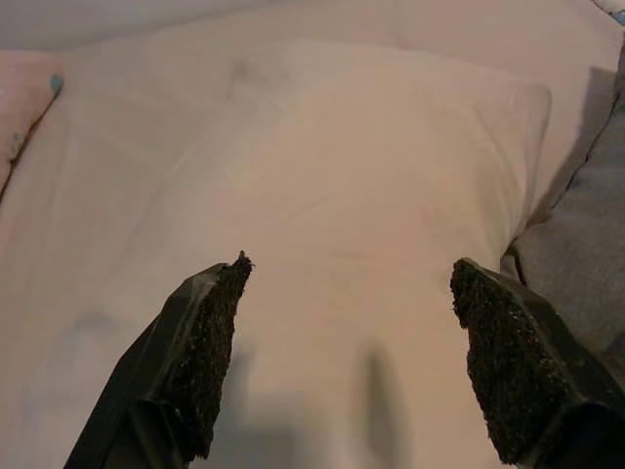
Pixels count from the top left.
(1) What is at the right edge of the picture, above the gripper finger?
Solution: Grey fabric, possibly a cushion
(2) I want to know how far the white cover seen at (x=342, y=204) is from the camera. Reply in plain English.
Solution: The depth at the white cover seen at (x=342, y=204) is 26.6cm.
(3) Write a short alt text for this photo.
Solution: A robot gripper's two dark, rough-padded fingers reach over pale bedding with a white pillow or folded cloth on it.
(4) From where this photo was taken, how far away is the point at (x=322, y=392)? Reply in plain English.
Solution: As far as I can tell, the point at (x=322, y=392) is 21.0cm from the camera.
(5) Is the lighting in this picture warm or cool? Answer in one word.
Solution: Warm
